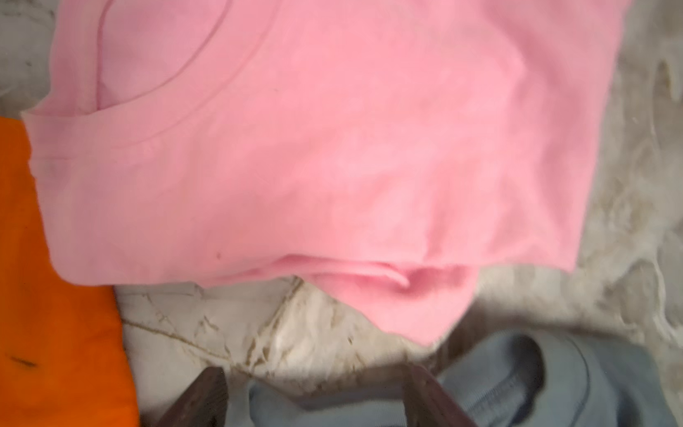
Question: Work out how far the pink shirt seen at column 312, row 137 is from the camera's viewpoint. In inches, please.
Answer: I'd estimate 4.9in.

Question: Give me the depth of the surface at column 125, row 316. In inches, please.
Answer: It's 5.6in away.

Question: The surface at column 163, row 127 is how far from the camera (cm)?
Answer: 11.5cm or so.

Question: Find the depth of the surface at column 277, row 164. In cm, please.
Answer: The depth is 12.3cm.

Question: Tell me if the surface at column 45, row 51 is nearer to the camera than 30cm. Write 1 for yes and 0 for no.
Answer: 1

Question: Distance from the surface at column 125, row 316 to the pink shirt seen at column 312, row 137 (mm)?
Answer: It's about 138mm.

